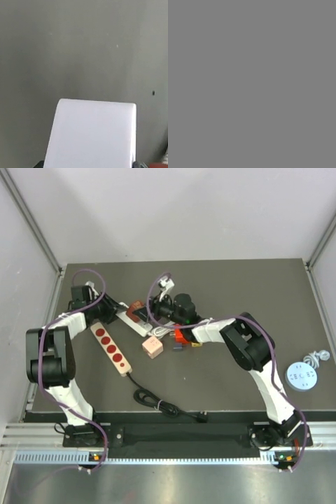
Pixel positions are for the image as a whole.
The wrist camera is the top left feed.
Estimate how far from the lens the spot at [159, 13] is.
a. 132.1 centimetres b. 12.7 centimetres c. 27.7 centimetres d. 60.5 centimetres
c.
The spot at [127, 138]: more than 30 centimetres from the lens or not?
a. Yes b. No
b.
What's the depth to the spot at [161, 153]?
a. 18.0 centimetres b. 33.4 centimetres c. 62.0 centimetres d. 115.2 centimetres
b.
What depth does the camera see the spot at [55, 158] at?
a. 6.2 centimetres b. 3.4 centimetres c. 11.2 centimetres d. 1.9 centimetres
c.
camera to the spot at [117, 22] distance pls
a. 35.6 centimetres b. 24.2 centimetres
b.
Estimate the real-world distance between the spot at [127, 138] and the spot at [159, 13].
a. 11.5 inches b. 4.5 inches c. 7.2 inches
c.
